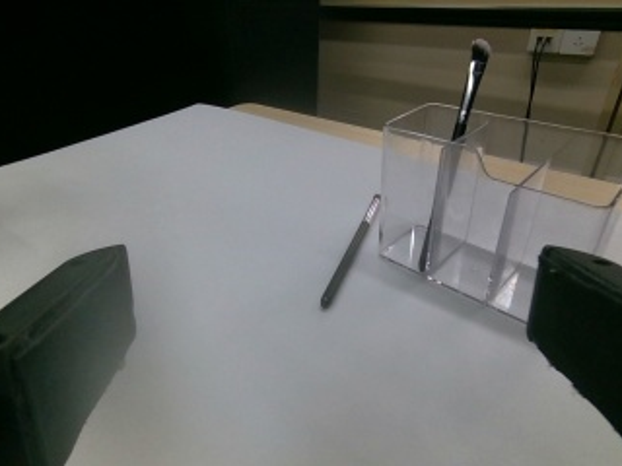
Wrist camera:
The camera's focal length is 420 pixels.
In a 1x2 grid whose cells are indexed by decreasing x, which cell contains the organizer at [504, 191], column 1 or column 0?
=> column 0
Which image half, right or left, should the arm drop a lid in so it shares a side with the organizer at [504, 191]?
=> right
